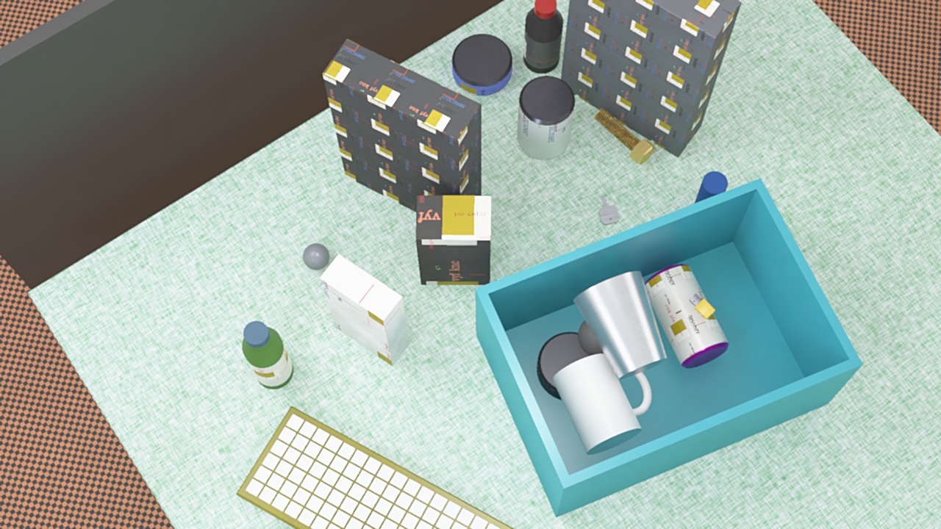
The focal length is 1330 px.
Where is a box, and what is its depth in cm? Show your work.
Position in the image: (453, 239)
Opposite edges: (415, 240), (490, 240)
Apparent span = 490 − 415 = 75 px
Actual span ≈ 9.2 cm
Distance from the camera = focal length × actual span / apparent span = 1330 × 9.2 / 75 = 163.1 cm
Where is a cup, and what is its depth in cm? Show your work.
Position in the image: (623, 323)
Opposite edges: (604, 280), (641, 372)
Apparent span = √((641 − 604)² + (372 − 280)²) = 99 px
Actual span ≈ 11.6 cm
Distance from the camera = focal length × actual span / apparent span = 1330 × 11.6 / 99 = 155.8 cm
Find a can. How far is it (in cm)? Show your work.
Position in the image: (683, 318)
Opposite edges: (662, 269), (708, 361)
Apparent span = √((708 − 662)² + (361 − 269)²) = 103 px
Actual span ≈ 13.0 cm
Distance from the camera = focal length × actual span / apparent span = 1330 × 13.0 / 103 = 167.9 cm
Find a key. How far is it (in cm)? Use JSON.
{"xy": [608, 213], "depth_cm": 179.8}
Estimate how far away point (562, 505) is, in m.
1.585
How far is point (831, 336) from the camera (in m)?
1.570
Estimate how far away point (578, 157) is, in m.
1.833
